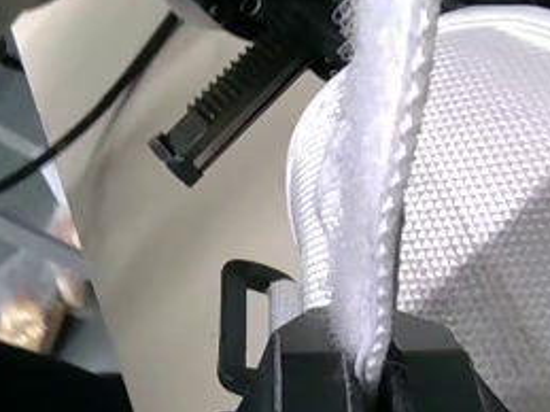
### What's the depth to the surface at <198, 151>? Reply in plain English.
Its depth is about 0.198m.

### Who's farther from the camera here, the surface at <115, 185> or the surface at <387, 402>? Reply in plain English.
The surface at <115, 185> is more distant.

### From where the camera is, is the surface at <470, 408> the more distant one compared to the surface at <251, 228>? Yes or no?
no

